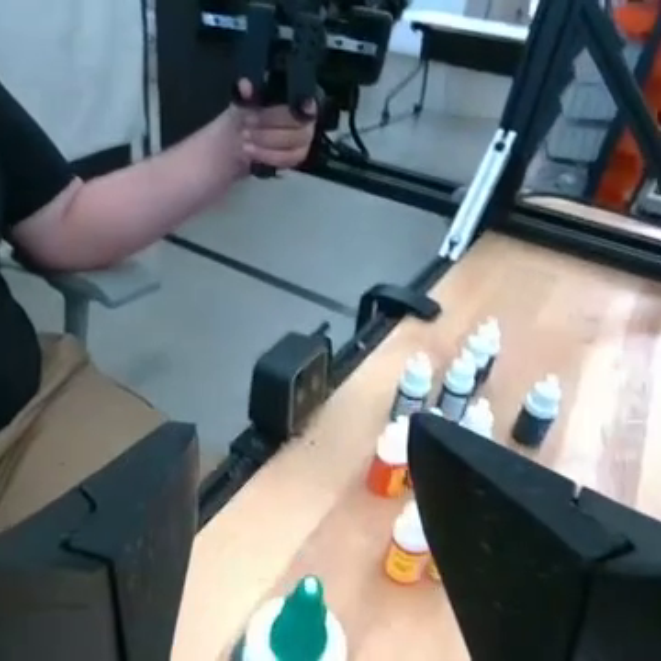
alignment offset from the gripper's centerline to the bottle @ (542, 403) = right: 0.165 meters, then down: 0.107 meters
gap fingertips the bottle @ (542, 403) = 0.299 meters
